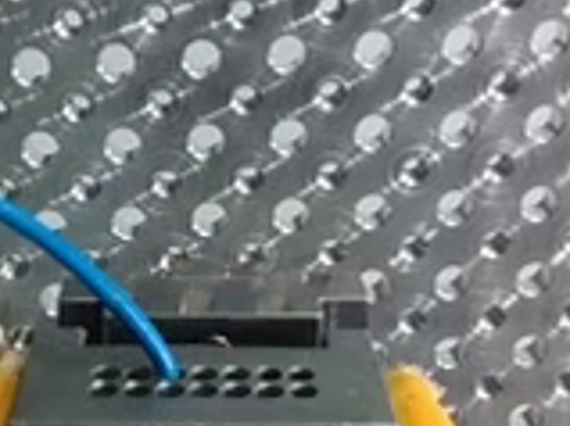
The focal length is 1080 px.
If I'm looking through this camera, how far away is the spot at (51, 273)?
[a] 101.3 cm [b] 13.7 cm [c] 52.1 cm [d] 26.7 cm
Answer: d
How far is it from the spot at (138, 166) over to the spot at (51, 273)?
[a] 6.4 cm [b] 3.6 cm
Answer: b
Tell me how far into the scene the spot at (138, 166) sits, measured from the camera.
[a] 38.9 cm [b] 25.9 cm
Answer: b
How far does the spot at (130, 55) sit from the spot at (489, 277)?
[a] 19.8 cm [b] 10.5 cm
Answer: b
I'm checking: the spot at (209, 184) further than 42 cm from the camera?
[a] Yes [b] No
Answer: b
How far is the spot at (170, 94) from the spot at (209, 184)?
[a] 2.4 cm [b] 3.6 cm
Answer: a
Along the viewing direction, how far away is the spot at (130, 55)?
[a] 25.0 cm [b] 110.9 cm [c] 41.1 cm [d] 67.5 cm
Answer: a
